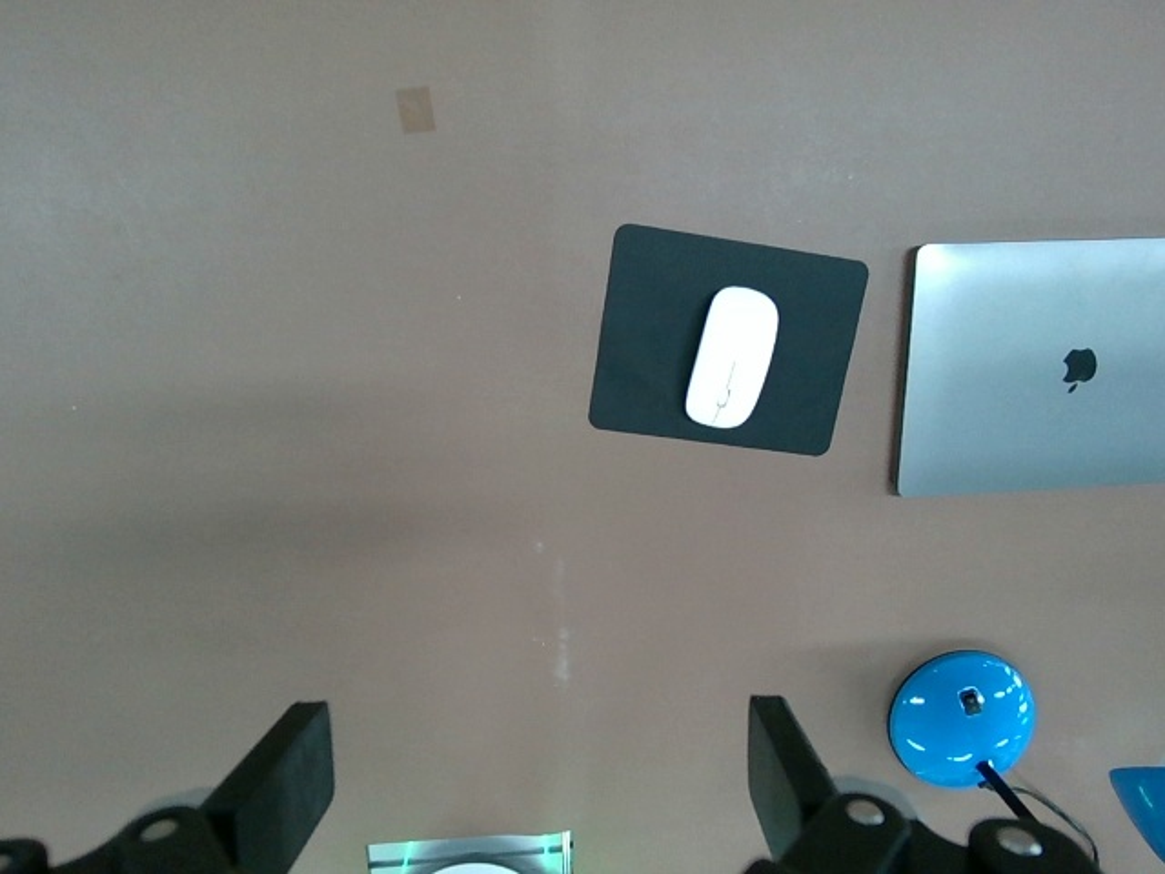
Width of the mouse please. Give it in centimeters.
=> 5.8
What's the z-distance of the mouse from the camera, in centimeters?
=> 55.2
The mouse, length end to end, in centimeters?
=> 11.2
